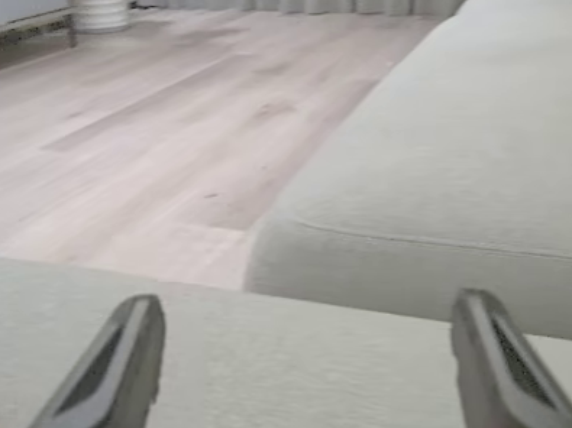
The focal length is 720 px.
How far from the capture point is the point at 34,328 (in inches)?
15.33

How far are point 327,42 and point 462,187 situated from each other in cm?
261.4

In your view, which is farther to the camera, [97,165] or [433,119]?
[97,165]

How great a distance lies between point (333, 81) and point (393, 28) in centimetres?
100.0

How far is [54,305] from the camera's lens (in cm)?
42.0

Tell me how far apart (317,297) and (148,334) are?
0.50 metres

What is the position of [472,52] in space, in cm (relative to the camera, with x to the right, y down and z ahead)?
(26.4, -22.8, 102.0)

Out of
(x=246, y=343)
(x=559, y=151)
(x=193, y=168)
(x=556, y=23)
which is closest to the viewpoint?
(x=246, y=343)

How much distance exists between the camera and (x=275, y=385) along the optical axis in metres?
0.33

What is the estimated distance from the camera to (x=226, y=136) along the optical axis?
6.388 feet

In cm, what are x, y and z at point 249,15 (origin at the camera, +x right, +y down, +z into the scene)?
(-19.1, -106.1, 389.1)

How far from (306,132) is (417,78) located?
101.4cm

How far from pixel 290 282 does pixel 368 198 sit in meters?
0.10

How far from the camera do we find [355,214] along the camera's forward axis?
604 mm

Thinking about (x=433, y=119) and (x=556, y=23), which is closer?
(x=433, y=119)

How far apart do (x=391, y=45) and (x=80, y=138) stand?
152.4 centimetres

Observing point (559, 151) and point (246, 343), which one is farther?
point (559, 151)

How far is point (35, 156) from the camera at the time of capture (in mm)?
1841

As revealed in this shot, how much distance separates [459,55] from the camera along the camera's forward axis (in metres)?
1.01

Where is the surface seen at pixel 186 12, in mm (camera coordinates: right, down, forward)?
(-553, -1119, 4052)

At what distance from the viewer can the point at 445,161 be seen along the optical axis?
64.7cm

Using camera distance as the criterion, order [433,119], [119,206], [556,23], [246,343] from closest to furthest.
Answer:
[246,343] → [433,119] → [556,23] → [119,206]

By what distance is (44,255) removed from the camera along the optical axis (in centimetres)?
131.3
